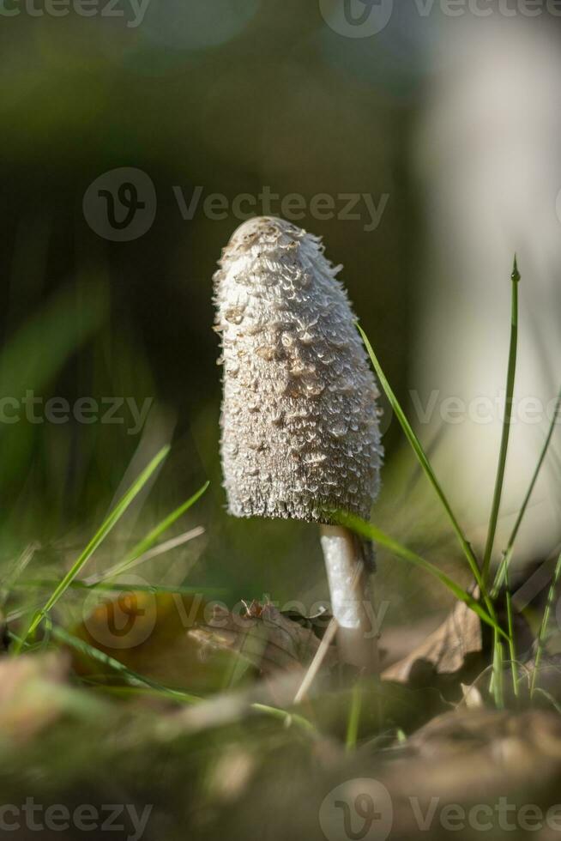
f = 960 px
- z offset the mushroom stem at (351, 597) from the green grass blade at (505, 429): 5.5 cm
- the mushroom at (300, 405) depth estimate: 26.0 cm
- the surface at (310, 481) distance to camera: 26.4 cm
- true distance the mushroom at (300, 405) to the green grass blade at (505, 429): 5.7 cm
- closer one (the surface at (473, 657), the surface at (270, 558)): the surface at (473, 657)
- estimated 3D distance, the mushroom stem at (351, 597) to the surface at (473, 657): 4.3 cm
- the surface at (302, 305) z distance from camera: 26.0 cm
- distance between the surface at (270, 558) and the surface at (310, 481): 10.5 cm
